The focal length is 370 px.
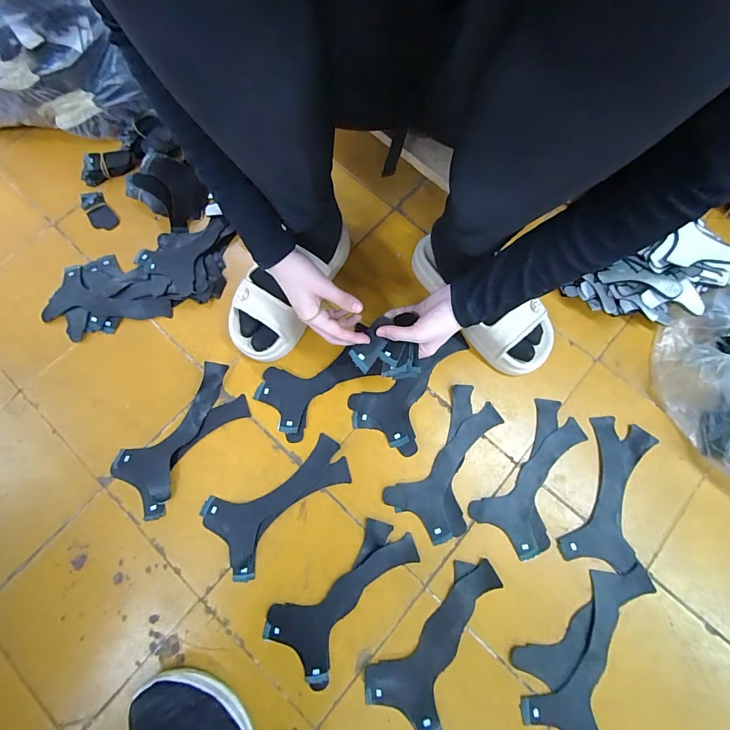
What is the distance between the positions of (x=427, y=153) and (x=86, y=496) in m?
0.66

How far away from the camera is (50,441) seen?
515 mm

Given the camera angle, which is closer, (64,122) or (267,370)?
(267,370)

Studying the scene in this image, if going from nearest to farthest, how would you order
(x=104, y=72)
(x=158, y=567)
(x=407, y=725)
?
1. (x=407, y=725)
2. (x=158, y=567)
3. (x=104, y=72)

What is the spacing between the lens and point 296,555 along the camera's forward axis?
1.564 feet

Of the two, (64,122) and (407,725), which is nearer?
(407,725)

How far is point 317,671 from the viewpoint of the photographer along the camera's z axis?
1.438 ft

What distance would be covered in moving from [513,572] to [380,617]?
0.573 ft

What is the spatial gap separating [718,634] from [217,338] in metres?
0.75

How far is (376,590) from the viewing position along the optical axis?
1.517 ft

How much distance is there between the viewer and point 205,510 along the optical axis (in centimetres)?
48.9

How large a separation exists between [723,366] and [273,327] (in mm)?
585

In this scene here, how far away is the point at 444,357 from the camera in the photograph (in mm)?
547

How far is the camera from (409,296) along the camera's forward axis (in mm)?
578

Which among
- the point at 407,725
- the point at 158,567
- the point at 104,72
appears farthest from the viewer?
the point at 104,72

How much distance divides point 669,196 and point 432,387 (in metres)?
0.34

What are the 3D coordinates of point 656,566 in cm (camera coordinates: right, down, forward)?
(36.8, 25.4, 46.6)

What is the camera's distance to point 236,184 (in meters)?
0.38

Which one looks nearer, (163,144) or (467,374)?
(467,374)

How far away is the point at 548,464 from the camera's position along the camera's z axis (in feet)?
1.66

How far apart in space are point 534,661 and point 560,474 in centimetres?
22.2

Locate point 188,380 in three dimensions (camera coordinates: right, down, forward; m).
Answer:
(-0.259, 0.023, 0.540)

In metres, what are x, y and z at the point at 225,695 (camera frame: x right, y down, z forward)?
(-0.161, 0.381, 0.426)
